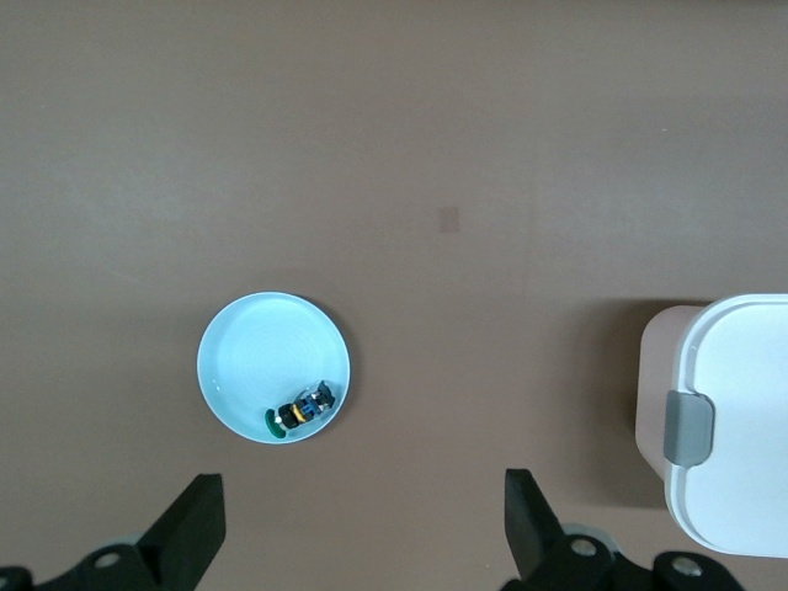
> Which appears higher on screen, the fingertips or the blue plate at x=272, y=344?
In the photo, the blue plate at x=272, y=344 appears higher than the fingertips.
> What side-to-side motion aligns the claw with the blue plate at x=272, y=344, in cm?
That's 14.3 cm left.
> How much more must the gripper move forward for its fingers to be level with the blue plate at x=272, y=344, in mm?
Around 416 mm forward.
